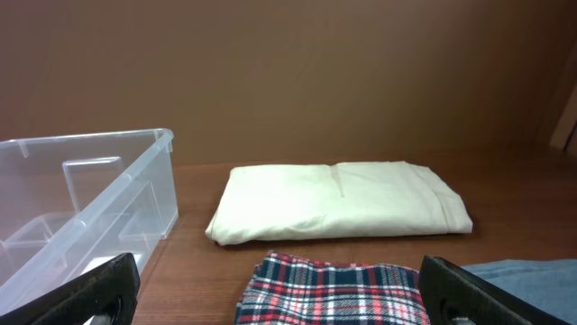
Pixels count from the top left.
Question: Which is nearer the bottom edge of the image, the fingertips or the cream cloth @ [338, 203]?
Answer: The fingertips.

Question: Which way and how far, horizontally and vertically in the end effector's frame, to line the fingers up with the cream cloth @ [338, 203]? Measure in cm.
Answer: Right: 7.0cm; down: 14.8cm.

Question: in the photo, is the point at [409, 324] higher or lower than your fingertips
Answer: Lower.

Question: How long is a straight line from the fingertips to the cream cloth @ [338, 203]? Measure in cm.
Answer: 31.5cm.

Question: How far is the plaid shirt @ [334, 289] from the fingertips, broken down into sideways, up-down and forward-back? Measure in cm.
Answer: Right: 4.4cm; down: 14.9cm; forward: 12.5cm.

